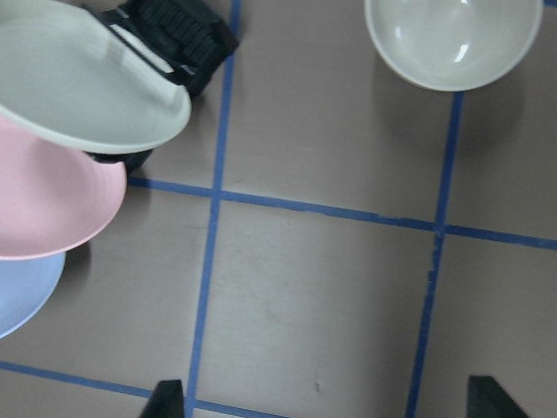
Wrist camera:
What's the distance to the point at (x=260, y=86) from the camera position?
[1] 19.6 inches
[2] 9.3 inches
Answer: 1
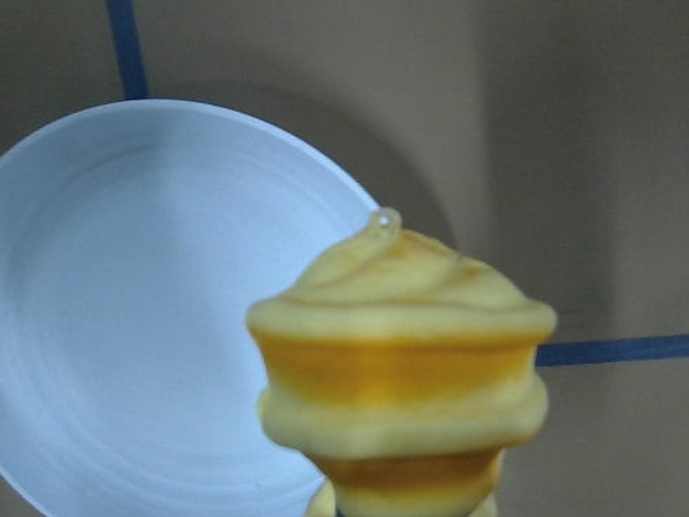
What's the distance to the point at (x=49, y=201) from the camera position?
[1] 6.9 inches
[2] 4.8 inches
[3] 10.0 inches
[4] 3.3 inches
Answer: 3
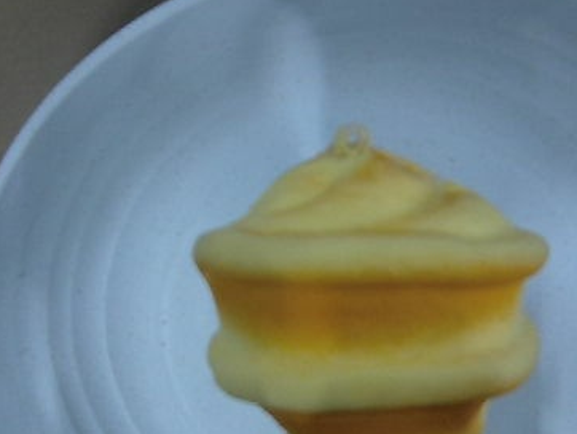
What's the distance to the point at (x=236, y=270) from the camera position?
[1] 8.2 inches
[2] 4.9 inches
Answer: 2
